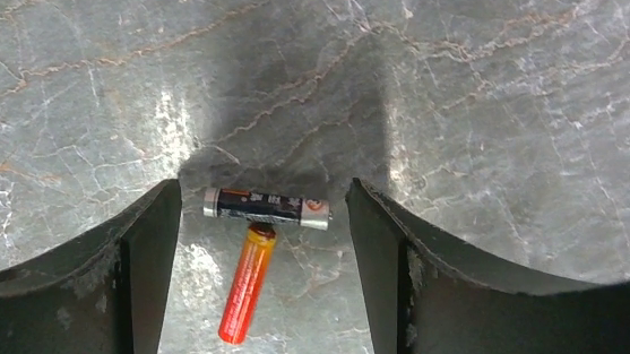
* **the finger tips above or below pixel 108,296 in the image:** above
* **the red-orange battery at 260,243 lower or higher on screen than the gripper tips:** lower
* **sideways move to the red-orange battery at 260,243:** left: 1 mm
